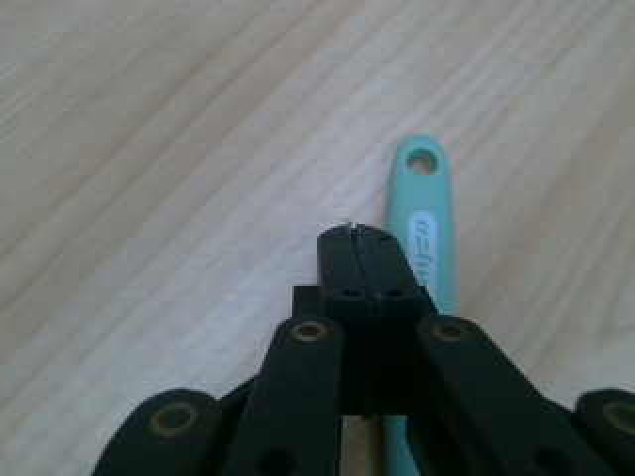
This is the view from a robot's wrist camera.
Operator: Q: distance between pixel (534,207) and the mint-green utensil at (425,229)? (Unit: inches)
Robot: My estimate is 1.7in.
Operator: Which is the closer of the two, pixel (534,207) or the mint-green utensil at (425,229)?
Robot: Should be the mint-green utensil at (425,229).
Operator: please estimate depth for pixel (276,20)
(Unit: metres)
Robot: Looks like 0.131m.
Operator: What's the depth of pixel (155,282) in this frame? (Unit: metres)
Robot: It's roughly 0.114m from the lens.
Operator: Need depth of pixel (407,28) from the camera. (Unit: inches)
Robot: 5.1in or so.
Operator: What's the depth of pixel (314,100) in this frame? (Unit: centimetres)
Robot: I'd estimate 12.5cm.
